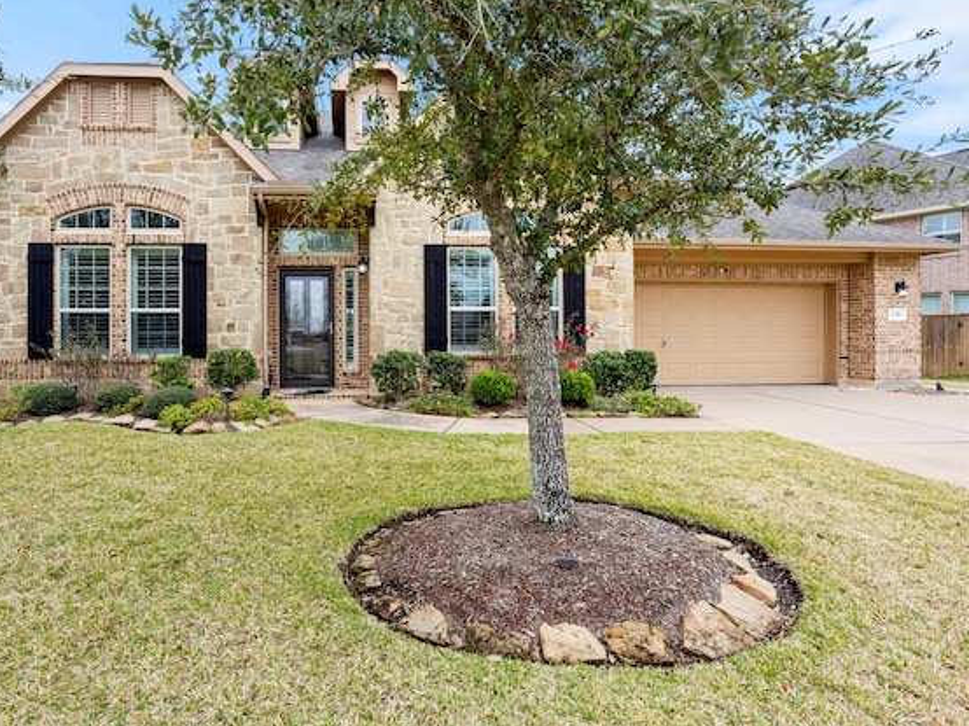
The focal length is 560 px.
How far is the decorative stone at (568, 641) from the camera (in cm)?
239.6
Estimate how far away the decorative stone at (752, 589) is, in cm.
285.9
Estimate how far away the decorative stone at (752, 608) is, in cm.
265.4
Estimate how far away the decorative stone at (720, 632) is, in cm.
248.0
